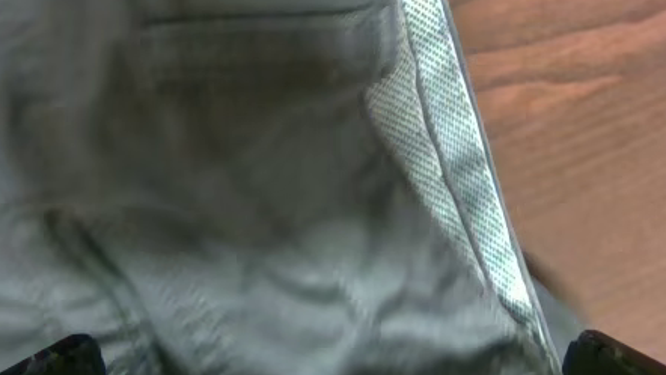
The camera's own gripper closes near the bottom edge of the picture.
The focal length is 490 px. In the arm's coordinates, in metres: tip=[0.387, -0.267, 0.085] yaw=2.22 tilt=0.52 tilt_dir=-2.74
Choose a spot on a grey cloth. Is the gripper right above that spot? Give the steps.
Grey cloth: at (168, 172)
Where the gripper would land: (300, 287)
Gap right in the picture ≈ -0.049 m
Gap up in the picture ≈ 0.042 m
Picture right, in the arm's axes = (cos(yaw), sin(yaw)) = (cos(2.22), sin(2.22)) = (-0.605, 0.797)
Picture up, in the arm's axes = (-sin(yaw), cos(yaw)) = (-0.797, -0.605)
Move = gap right * picture right + gap up * picture up = -0.049 * (-0.605, 0.797) + 0.042 * (-0.797, -0.605) = (-0.004, -0.064) m
New position = tip + move = (0.387, -0.267) + (-0.004, -0.064) = (0.383, -0.331) m
Distance to move = sqrt((-0.004)^2 + (-0.064)^2) = 0.064 m
Lined up (within 0.02 m)? 0.064 >= 0.02, so no
